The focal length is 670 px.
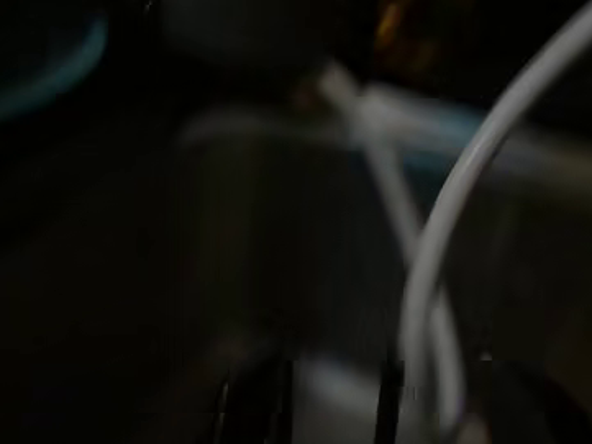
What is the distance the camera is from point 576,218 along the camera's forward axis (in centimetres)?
29.9

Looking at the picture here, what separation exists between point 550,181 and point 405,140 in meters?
0.07

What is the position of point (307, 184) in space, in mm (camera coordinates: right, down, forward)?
(6, -20, 355)

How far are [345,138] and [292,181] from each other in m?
0.04

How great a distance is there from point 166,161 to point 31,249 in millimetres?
87

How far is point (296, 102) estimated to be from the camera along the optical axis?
0.35 metres

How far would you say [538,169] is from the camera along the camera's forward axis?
299mm

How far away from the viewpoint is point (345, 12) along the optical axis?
1.163ft

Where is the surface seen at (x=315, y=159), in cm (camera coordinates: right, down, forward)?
(1.0, -3.2, 34.7)

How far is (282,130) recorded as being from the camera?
0.35 m

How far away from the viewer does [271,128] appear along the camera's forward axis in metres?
0.35

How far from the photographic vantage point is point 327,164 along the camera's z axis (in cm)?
34.6

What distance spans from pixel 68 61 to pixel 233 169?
0.10 m

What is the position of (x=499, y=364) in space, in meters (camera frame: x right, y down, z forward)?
(0.031, 0.022, 0.098)

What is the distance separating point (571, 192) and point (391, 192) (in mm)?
86

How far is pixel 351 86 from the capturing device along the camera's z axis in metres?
0.36

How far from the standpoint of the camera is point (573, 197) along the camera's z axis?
0.30 metres

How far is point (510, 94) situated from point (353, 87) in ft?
0.47
